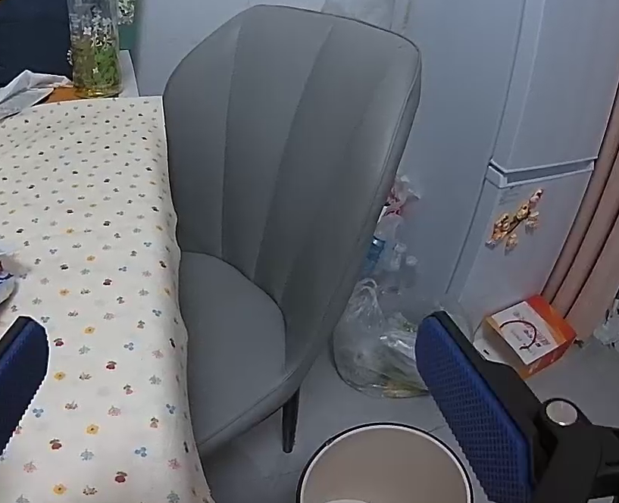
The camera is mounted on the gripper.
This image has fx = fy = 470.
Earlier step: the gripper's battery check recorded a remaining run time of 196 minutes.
What's the range from the camera to the white waste bin at (385, 498)? Measure in meters. Roughly is fine. Answer: Around 0.75 m.
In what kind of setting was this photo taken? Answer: An indoor domestic room
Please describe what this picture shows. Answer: The picture shows a grey upholstered chair beside a table with a patterned cloth, with a round bin, a plastic bag, a colourful box and a pale refrigerator nearby, and blue-padded gripper fingers at the edges.
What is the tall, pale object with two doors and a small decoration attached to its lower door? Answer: It appears to be a refrigerator.
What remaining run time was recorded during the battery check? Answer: 196 minutes
